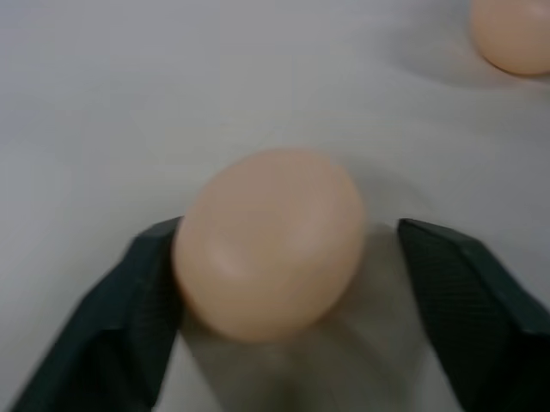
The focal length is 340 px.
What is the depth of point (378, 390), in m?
0.08
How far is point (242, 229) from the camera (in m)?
0.07
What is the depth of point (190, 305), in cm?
7.7
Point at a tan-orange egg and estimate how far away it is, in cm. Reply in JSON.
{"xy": [268, 251], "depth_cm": 7.0}
